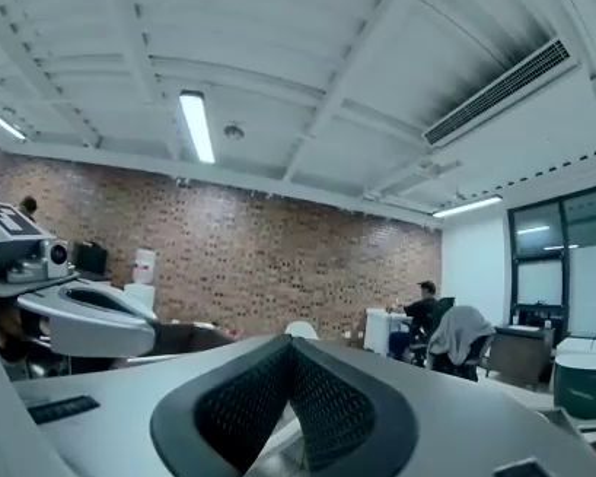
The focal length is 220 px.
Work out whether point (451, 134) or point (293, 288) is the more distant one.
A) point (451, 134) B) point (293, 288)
B

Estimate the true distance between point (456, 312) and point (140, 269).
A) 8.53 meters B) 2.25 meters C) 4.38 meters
C

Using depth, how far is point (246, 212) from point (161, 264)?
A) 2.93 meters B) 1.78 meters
B

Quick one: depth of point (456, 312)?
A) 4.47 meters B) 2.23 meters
B

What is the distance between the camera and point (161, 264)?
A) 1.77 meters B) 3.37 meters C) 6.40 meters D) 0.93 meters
B

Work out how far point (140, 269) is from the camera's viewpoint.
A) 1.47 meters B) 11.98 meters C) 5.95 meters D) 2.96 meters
D

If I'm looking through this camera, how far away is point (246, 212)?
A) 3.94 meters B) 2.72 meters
A

